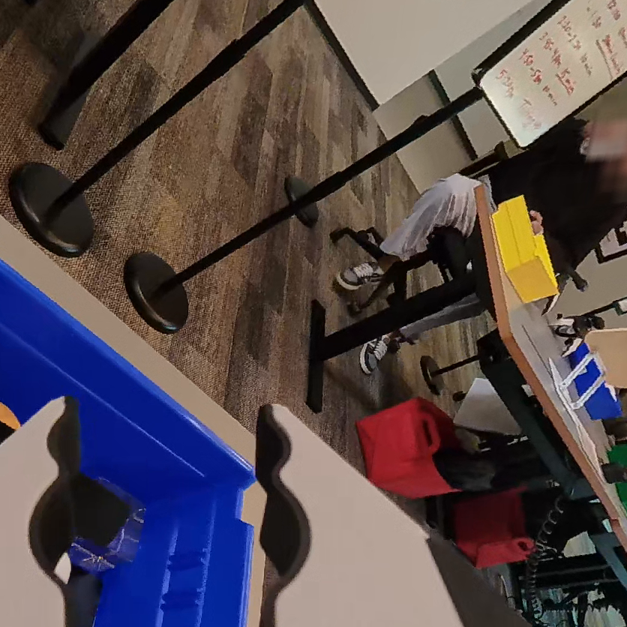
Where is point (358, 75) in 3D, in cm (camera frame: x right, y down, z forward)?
(21.2, -147.2, 466.9)

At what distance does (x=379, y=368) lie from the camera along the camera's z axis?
3.134 metres

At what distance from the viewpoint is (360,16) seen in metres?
4.415

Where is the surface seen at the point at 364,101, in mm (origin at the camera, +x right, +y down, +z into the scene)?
(264, -1345, 4784)

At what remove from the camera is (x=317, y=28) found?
4.472 meters

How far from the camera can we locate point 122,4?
2319 mm

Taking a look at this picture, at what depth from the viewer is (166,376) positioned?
1.518 feet

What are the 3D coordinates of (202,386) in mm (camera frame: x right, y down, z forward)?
(-330, 220, 1788)

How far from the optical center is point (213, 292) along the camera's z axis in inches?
81.02

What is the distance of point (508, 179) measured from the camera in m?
2.966

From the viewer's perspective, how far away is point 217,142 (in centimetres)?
255.3

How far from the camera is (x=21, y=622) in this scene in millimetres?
64
